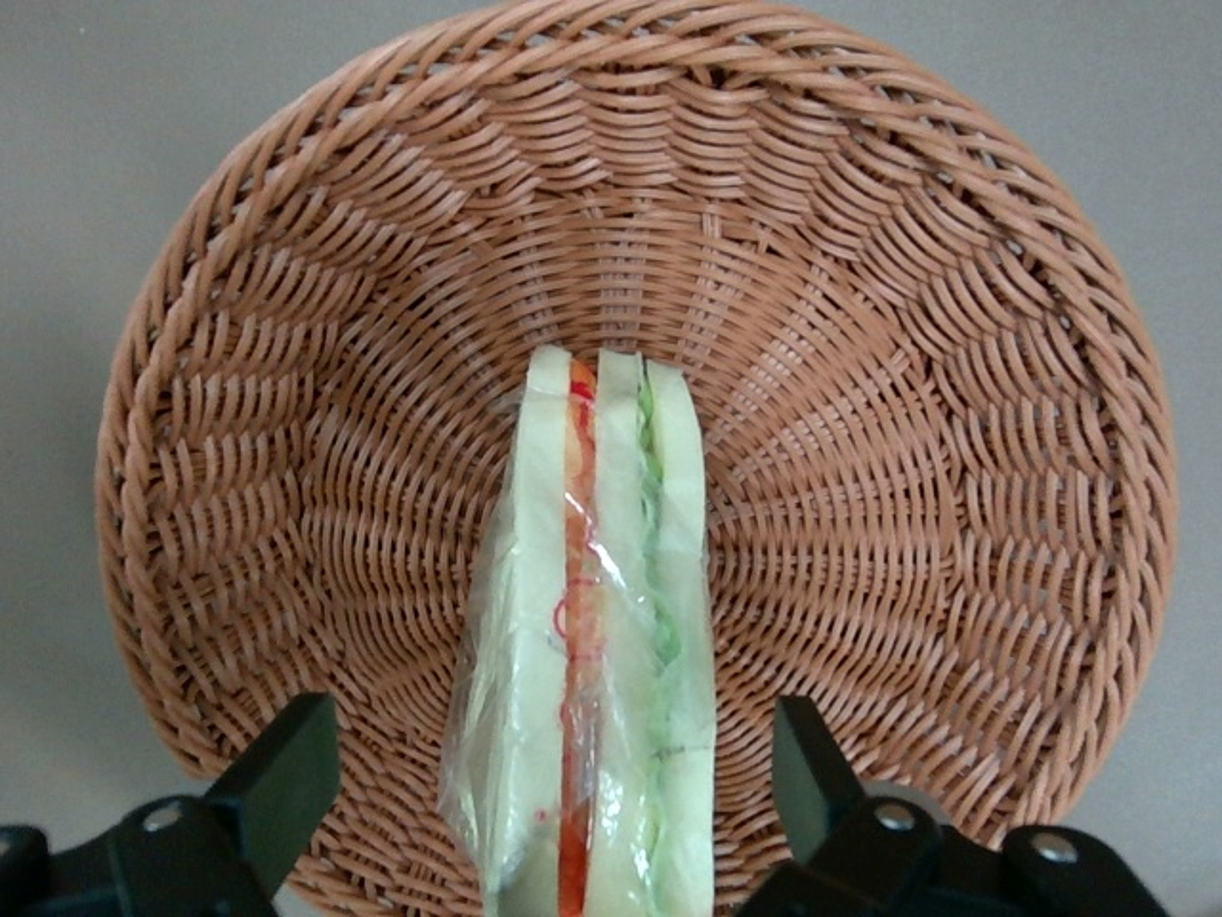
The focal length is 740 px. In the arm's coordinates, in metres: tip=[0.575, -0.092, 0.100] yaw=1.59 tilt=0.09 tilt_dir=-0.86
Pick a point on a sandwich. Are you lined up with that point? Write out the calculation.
Sandwich: pixel (594, 669)
Spot straight below the gripper: (561, 705)
Gap right in the picture ≈ 0.007 m
Gap up in the picture ≈ 0.009 m
Picture right, in the arm's axes = (cos(yaw), sin(yaw)) = (cos(1.59), sin(1.59)) = (-0.019, 1.000)
Picture up, in the arm's axes = (-sin(yaw), cos(yaw)) = (-1.000, -0.019)
Move = gap right × picture right + gap up × picture up = 0.007 × (-0.019, 1.000) + 0.009 × (-1.000, -0.019) = (-0.009, 0.007) m
Target = tip + move = (0.575, -0.092) + (-0.009, 0.007) = (0.566, -0.085) m
Distance to move = √((-0.009)² + 0.007²) = 0.011 m
Lined up (within 0.02 m)? 0.011 < 0.02, so yes
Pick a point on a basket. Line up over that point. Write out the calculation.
Basket: pixel (915, 383)
Spot straight below the gripper: (561, 705)
Gap right in the picture ≈ 0.099 m
Gap up in the picture ≈ 0.062 m
Picture right, in the arm's axes = (cos(yaw), sin(yaw)) = (cos(1.59), sin(1.59)) = (-0.019, 1.000)
Picture up, in the arm's axes = (-sin(yaw), cos(yaw)) = (-1.000, -0.019)
Move = gap right × picture right + gap up × picture up = 0.099 × (-0.019, 1.000) + 0.062 × (-1.000, -0.019) = (-0.064, 0.098) m
Target = tip + move = (0.575, -0.092) + (-0.064, 0.098) = (0.511, 0.006) m
Distance to move = √((-0.064)² + 0.098²) = 0.117 m
Already lined up (within 0.02 m)? 0.117 ≥ 0.02, so no
